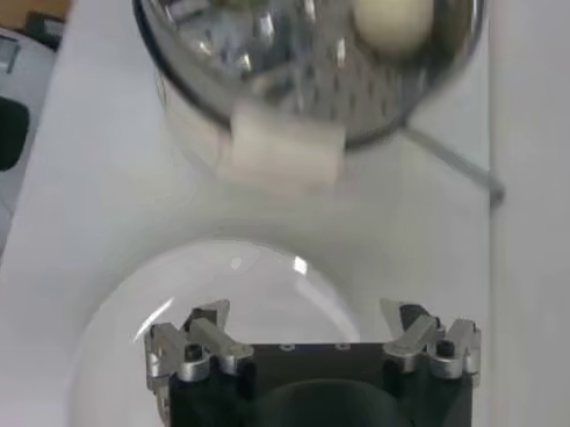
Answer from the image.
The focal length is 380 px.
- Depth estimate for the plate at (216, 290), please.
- Roughly 42.7 cm
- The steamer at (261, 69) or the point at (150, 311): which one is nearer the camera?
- The steamer at (261, 69)
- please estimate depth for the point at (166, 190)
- Roughly 44.1 cm
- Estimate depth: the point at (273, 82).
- Roughly 34.0 cm
